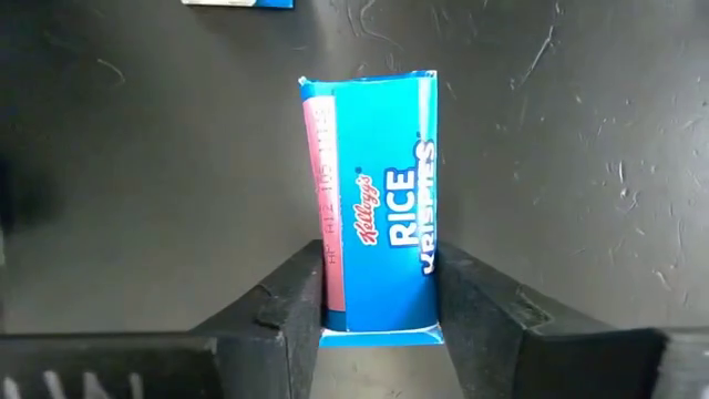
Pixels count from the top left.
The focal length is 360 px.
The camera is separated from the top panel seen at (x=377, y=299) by 3.6 in.
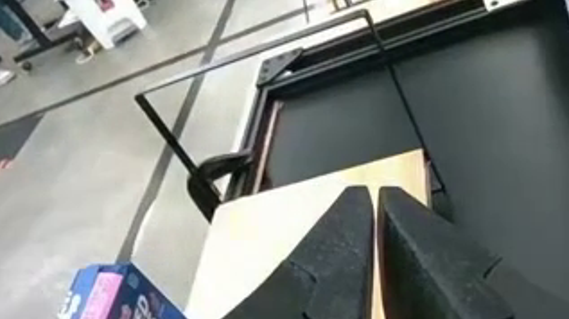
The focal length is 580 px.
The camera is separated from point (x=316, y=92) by 27.4 in.
